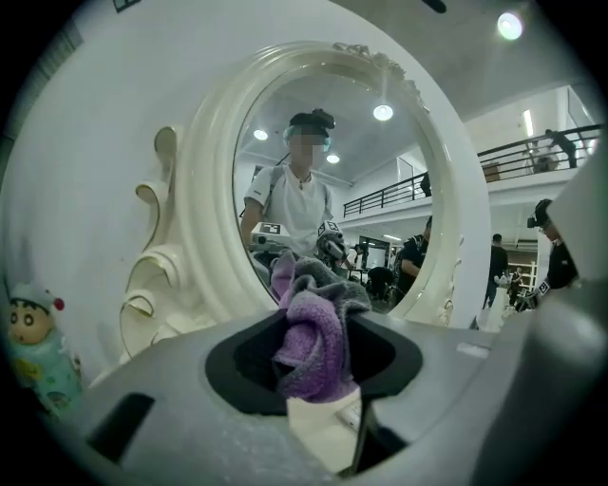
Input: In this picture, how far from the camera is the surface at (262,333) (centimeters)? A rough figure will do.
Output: About 7 centimeters
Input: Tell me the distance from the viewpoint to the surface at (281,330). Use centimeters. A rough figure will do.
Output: About 9 centimeters
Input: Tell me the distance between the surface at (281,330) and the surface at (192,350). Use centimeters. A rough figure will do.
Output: About 6 centimeters
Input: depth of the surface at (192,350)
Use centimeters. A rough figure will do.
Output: About 5 centimeters
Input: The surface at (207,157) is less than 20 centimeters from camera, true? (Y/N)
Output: Y
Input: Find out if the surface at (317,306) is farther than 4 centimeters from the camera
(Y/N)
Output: Y
